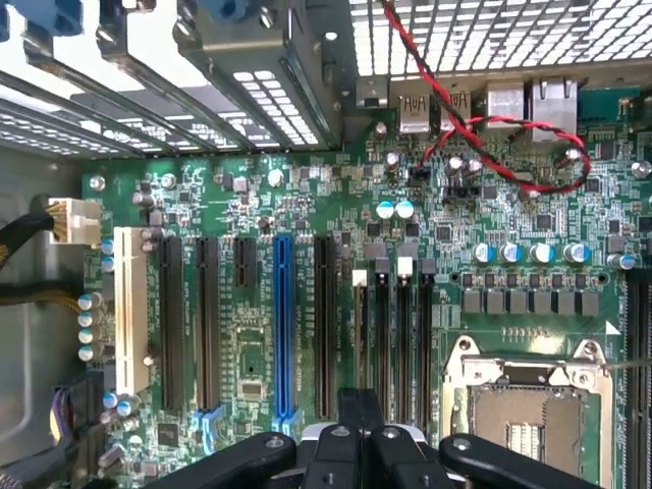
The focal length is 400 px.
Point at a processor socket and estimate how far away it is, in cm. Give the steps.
Position in the image: (524, 404)
Edges: (442, 408), (612, 413)
Apparent size = √((612 - 442)² + (413 - 408)²) = 170 px
Physical size ≈ 7.7 cm
Distance = focal length · physical size / apparent size = 400 · 7.7 / 170 = 18.1 cm
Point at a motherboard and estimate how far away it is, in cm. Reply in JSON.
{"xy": [266, 282], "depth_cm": 20.8}
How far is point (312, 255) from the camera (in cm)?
20.4
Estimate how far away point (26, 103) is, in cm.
13.4
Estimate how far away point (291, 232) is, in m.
0.205
